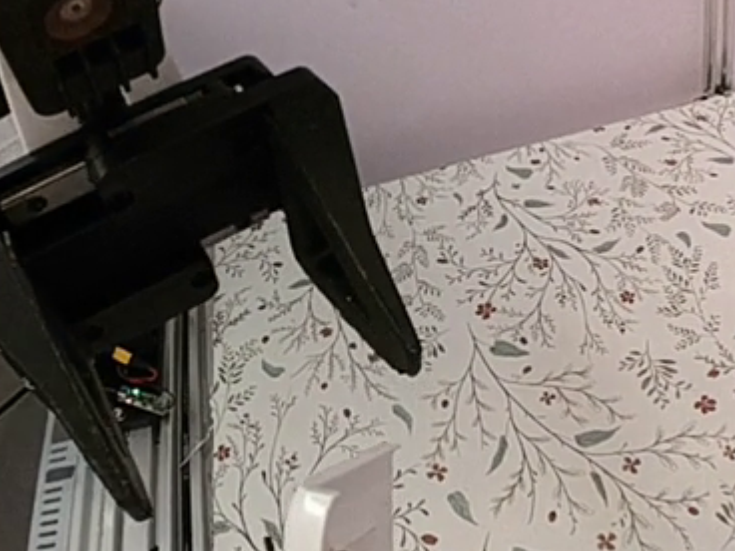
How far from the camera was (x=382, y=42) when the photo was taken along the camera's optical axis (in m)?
0.721

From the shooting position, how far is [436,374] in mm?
552

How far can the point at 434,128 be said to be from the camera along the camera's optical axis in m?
0.803

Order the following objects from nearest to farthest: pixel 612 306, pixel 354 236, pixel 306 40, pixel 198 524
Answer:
pixel 354 236, pixel 198 524, pixel 612 306, pixel 306 40

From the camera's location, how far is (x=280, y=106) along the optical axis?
181 mm

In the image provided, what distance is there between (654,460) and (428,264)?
289 mm

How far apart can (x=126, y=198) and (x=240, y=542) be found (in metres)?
0.357

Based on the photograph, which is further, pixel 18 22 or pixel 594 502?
pixel 594 502

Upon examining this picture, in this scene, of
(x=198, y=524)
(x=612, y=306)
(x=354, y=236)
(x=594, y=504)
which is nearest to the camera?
(x=354, y=236)

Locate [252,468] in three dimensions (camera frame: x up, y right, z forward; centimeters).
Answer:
(-15.1, -8.7, 51.3)

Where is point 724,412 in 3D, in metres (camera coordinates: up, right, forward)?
(-0.105, 0.270, 0.462)

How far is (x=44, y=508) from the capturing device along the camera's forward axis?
50.6cm

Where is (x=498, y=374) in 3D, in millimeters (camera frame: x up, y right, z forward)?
(-79, 105, 538)

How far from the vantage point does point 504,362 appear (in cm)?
54.5

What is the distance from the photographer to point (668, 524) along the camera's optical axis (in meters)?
0.411

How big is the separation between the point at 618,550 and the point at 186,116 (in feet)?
1.266

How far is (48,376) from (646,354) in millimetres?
480

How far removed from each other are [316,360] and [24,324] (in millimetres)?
443

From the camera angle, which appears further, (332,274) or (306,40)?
(306,40)

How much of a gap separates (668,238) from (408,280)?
25.4 centimetres

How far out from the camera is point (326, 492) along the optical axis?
0.298 ft

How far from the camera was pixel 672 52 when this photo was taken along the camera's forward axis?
0.802 meters
